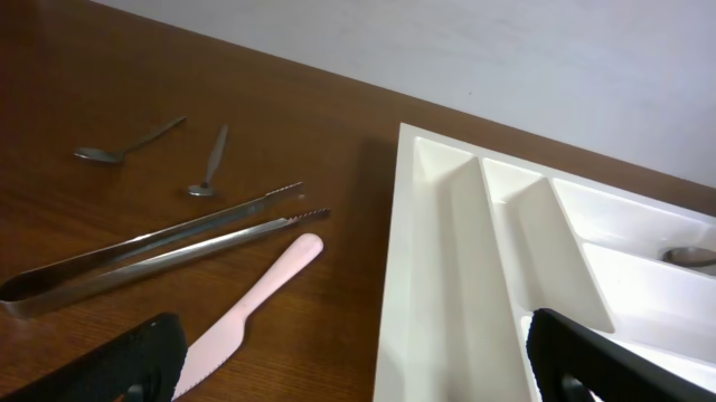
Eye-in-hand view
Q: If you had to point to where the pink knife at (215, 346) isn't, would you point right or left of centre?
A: right
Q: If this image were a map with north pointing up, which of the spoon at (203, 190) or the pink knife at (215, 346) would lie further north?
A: the spoon
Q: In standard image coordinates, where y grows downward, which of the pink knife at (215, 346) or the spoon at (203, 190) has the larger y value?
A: the pink knife
